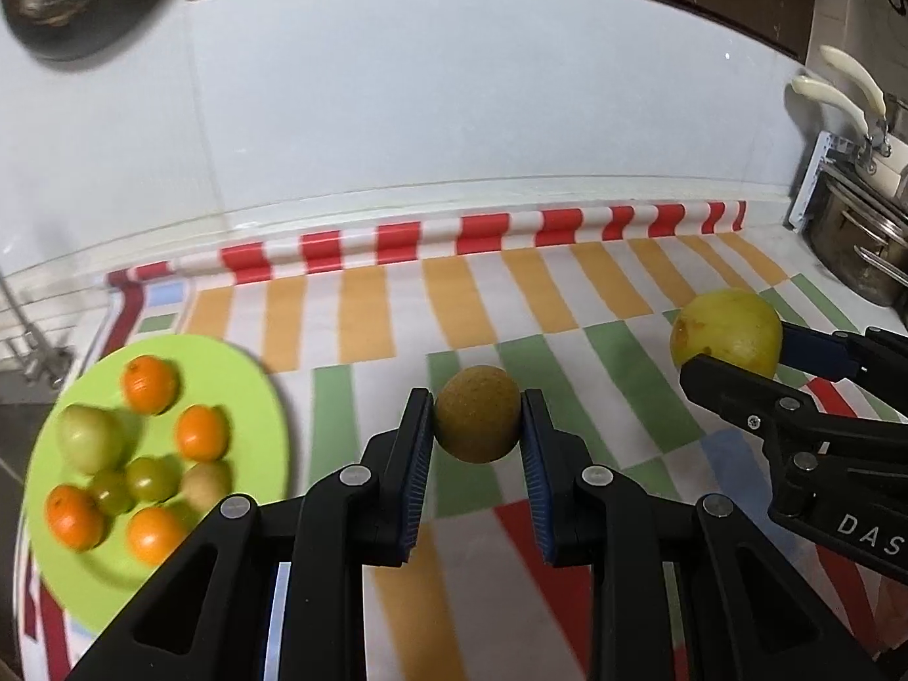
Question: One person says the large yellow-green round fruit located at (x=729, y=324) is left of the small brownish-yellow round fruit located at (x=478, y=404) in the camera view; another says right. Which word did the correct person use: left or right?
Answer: right

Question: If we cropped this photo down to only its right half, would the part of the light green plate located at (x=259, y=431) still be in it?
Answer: no

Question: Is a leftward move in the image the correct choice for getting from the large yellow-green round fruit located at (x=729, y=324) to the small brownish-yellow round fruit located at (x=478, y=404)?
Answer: yes

